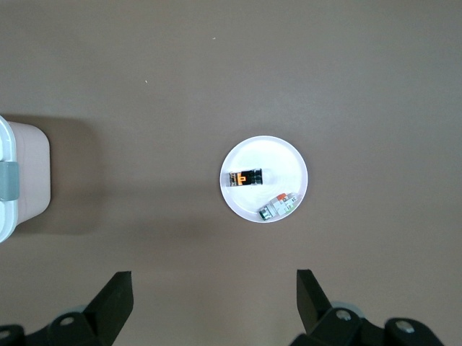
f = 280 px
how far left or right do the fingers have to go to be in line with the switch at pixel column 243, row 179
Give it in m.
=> 0.037 to the right
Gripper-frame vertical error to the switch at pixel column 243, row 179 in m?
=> 0.003 up
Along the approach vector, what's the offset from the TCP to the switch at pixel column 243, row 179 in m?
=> 0.404
